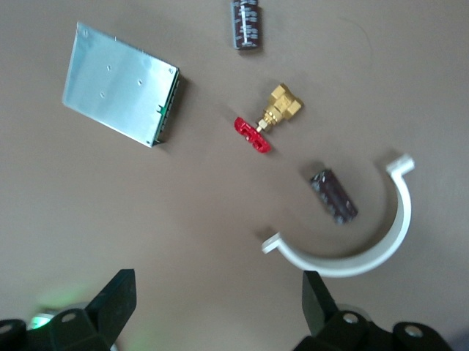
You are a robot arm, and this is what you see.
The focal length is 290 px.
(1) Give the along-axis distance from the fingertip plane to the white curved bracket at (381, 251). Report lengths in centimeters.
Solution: 17.1 centimeters
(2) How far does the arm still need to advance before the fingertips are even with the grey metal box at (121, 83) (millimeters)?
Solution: 179 millimeters
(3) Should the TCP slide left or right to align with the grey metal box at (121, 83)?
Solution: Left
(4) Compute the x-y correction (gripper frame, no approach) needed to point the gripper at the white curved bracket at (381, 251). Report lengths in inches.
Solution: 7.2 inches to the right / 1.6 inches down
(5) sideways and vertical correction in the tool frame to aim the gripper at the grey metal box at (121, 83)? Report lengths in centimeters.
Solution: 12.4 centimeters to the left / 15.8 centimeters up
